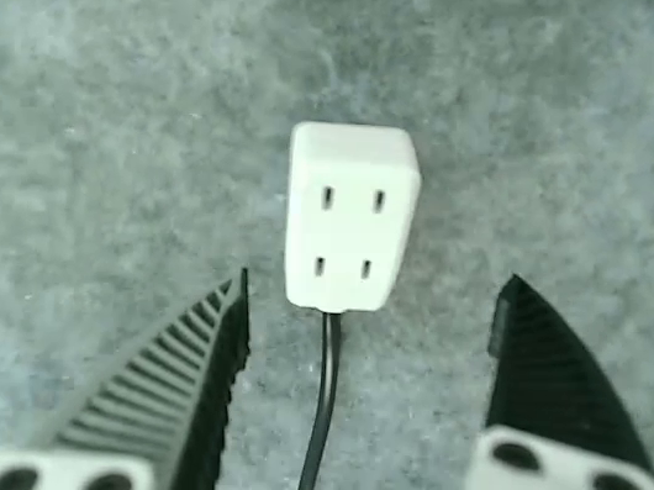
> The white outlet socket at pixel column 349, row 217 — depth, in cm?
Around 13.4 centimeters
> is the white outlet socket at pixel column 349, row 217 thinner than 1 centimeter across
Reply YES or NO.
NO
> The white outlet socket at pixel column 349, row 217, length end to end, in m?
Around 0.049 meters
